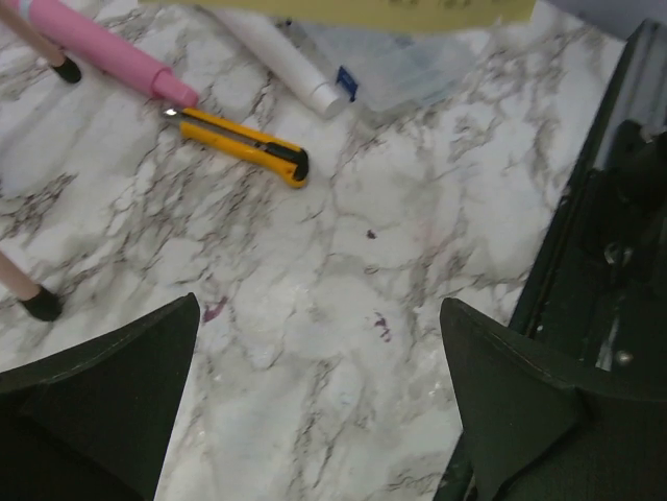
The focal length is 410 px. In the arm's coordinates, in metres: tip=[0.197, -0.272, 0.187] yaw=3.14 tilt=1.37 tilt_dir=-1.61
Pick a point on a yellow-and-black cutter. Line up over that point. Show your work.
Yellow-and-black cutter: pixel (255, 146)
Where the gripper would land: (285, 390)
Offset right in the picture ≈ -0.039 m
Offset up in the picture ≈ 0.204 m
Picture right, in the arm's axes = (cos(yaw), sin(yaw)) = (cos(3.14), sin(3.14)) = (-1.000, 0.002)
Picture up, in the arm's axes = (-sin(yaw), cos(yaw)) = (-0.002, -1.000)
Move = offset right × picture right + offset up × picture up = -0.039 × (-1.000, 0.002) + 0.204 × (-0.002, -1.000) = (0.039, -0.204) m
Target = tip + move = (0.197, -0.272) + (0.039, -0.204) = (0.236, -0.476) m
Length of the move = √(0.039² + (-0.204)²) = 0.208 m
Lined up to begin with (within 0.02 m)? 0.208 ≥ 0.02, so no
